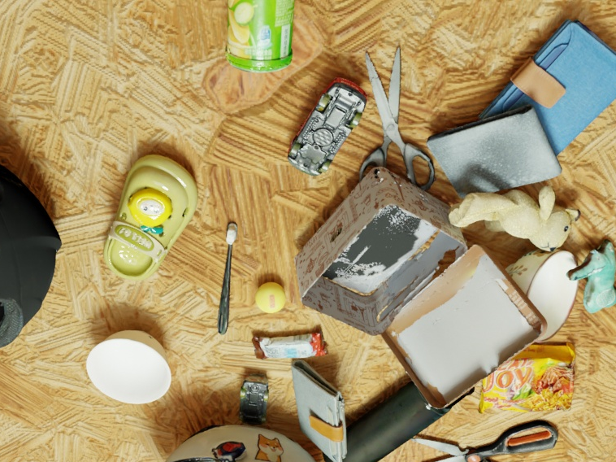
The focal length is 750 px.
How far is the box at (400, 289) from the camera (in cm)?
88.7
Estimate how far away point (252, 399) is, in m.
1.075
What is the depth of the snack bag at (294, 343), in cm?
103.1
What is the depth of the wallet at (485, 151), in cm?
81.8
